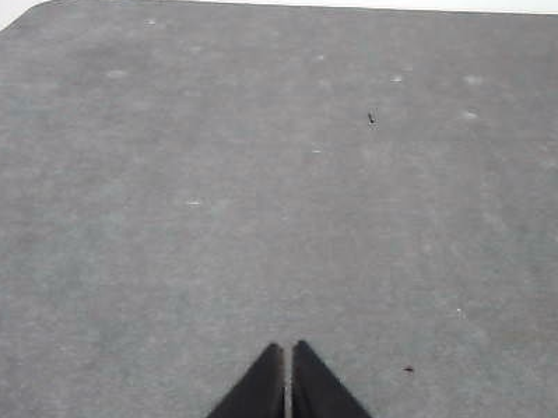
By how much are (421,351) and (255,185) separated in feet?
0.53

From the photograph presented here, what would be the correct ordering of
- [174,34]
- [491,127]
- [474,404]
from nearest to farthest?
[474,404] → [491,127] → [174,34]

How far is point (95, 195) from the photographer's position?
15.33 inches

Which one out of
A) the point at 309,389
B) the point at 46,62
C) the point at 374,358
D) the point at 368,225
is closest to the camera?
the point at 309,389

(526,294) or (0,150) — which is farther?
(0,150)

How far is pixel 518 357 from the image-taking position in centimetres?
28.4

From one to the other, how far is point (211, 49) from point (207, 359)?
0.39 meters

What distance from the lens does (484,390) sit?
26.8cm

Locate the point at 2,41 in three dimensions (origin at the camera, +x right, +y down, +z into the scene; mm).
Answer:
(-261, -159, 607)

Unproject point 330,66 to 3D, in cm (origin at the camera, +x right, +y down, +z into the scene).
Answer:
(4.7, -12.9, 57.1)

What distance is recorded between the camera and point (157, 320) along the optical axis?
11.82 inches

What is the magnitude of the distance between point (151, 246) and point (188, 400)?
10.8 centimetres

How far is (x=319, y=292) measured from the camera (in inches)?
12.53

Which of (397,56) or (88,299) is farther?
(397,56)

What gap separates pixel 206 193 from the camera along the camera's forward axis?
39.3 cm

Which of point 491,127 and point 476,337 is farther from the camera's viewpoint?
point 491,127

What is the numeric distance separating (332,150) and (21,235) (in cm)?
20.8

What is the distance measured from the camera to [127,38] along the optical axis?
62.0 cm

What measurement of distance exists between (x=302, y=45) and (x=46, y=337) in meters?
0.41

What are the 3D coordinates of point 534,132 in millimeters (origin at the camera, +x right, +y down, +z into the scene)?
(191, -57, 472)

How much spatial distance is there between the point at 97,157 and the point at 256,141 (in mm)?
109

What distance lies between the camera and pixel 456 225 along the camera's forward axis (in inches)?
14.50

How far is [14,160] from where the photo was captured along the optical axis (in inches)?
16.69
